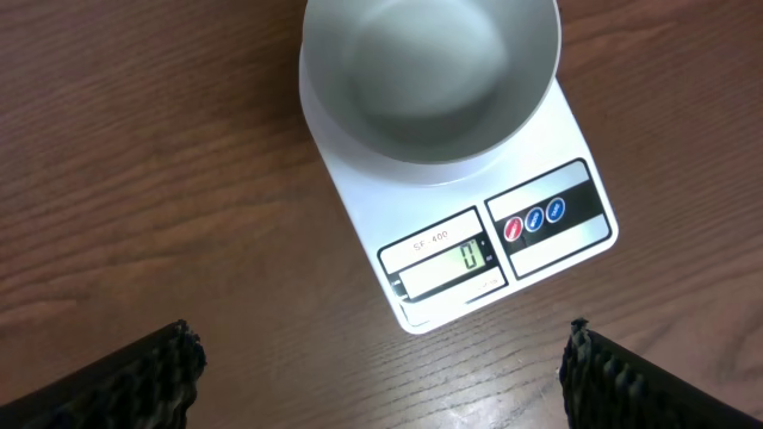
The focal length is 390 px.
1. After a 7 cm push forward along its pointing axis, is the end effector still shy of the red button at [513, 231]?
Yes.
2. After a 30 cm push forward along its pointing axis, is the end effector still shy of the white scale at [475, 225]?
No.
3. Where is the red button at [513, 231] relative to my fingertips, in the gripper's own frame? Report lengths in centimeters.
8 cm right, 4 cm down, 14 cm forward.
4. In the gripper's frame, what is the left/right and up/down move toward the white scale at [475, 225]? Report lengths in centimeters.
6 cm right, 4 cm down.
